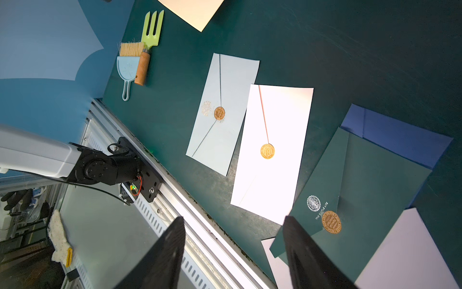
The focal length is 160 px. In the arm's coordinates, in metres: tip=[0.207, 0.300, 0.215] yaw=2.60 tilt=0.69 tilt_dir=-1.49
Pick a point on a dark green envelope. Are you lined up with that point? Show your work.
Dark green envelope: pixel (376, 180)
Going straight down, the gripper lands at: (284, 176)
Offset right in the picture ≈ 0.123 m
Offset up in the picture ≈ 0.004 m
Picture right, in the arm's axes = (cos(yaw), sin(yaw)) = (cos(2.60), sin(2.60)) = (-0.857, 0.516)
Picture up, in the arm's axes = (-sin(yaw), cos(yaw)) = (-0.516, -0.857)
Move = offset right × picture right + offset up × picture up = 0.123 × (-0.857, 0.516) + 0.004 × (-0.516, -0.857) = (-0.107, 0.060) m
Target = tip + move = (0.207, 0.300) + (-0.107, 0.060) = (0.100, 0.360) m
Length of the move = √((-0.107)² + 0.060²) = 0.123 m
Lined up (within 0.02 m)? 0.123 ≥ 0.02, so no
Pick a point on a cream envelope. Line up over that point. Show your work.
Cream envelope: pixel (265, 182)
Going straight down, the gripper lands at: (284, 176)
Offset right in the picture ≈ -0.033 m
Offset up in the picture ≈ -0.012 m
Picture right, in the arm's axes = (cos(yaw), sin(yaw)) = (cos(2.60), sin(2.60)) = (-0.857, 0.516)
Picture up, in the arm's axes = (-sin(yaw), cos(yaw)) = (-0.516, -0.857)
Move = offset right × picture right + offset up × picture up = -0.033 × (-0.857, 0.516) + (-0.012) × (-0.516, -0.857) = (0.034, -0.007) m
Target = tip + move = (0.207, 0.300) + (0.034, -0.007) = (0.241, 0.293) m
Length of the move = √(0.034² + (-0.007)²) = 0.035 m
Lined up to begin with (within 0.02 m)? 0.035 ≥ 0.02, so no
